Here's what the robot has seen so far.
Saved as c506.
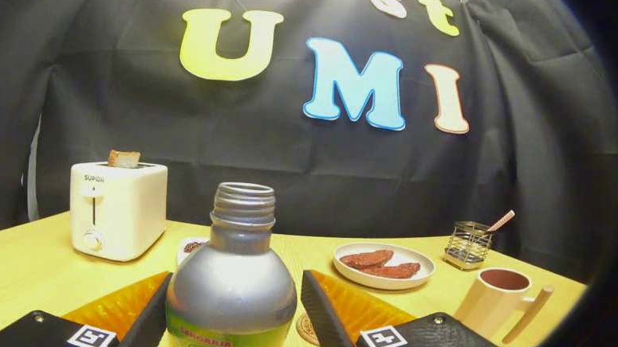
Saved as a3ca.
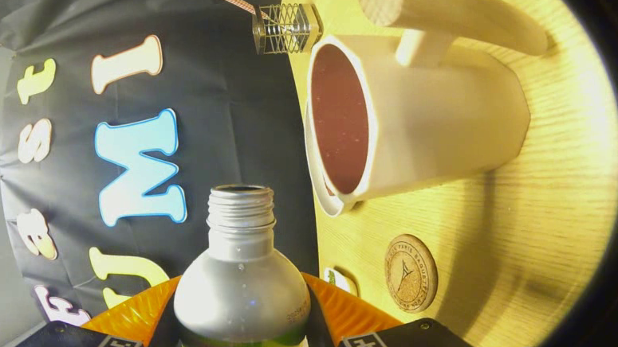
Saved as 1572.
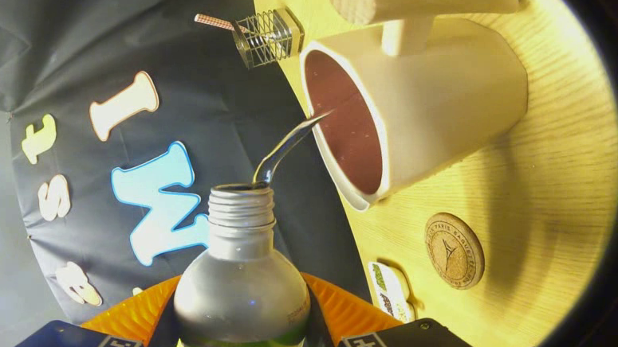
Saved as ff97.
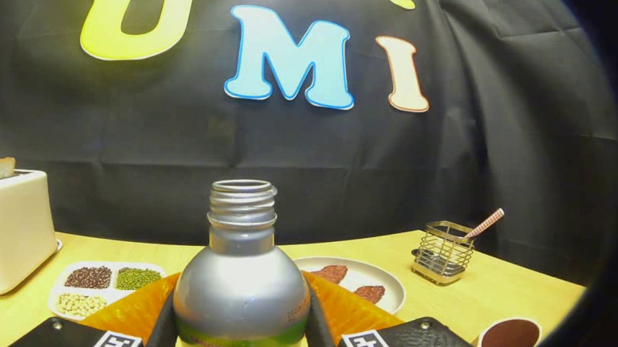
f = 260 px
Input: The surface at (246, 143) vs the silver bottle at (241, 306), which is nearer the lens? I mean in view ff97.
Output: the silver bottle at (241, 306)
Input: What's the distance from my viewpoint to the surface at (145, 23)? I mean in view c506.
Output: 22.9 in
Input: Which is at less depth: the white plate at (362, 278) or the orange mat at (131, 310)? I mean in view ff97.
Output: the orange mat
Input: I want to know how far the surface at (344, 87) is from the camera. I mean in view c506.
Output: 29.4 in
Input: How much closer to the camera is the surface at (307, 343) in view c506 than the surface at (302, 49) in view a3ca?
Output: 9.5 in
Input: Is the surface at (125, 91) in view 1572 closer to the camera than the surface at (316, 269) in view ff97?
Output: no
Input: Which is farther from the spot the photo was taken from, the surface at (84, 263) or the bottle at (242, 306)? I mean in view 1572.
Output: the surface at (84, 263)
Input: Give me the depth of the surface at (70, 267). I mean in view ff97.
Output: 9.4 in
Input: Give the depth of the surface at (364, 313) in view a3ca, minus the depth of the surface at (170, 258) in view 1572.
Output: -21.8 in
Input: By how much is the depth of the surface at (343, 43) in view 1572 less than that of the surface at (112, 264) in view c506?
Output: 7.5 in
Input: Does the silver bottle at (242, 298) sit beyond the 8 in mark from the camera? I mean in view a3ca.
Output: no
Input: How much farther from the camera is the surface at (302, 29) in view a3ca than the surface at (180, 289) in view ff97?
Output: 11.8 in
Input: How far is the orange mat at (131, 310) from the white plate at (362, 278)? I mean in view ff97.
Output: 14.0 in
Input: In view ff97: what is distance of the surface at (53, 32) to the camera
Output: 12.1 in
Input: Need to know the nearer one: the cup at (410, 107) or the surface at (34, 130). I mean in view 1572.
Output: the cup at (410, 107)
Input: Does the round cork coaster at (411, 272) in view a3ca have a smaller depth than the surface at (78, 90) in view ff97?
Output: yes
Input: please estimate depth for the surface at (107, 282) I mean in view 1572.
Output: 25.2 in
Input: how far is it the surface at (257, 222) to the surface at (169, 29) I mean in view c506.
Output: 32.6 in
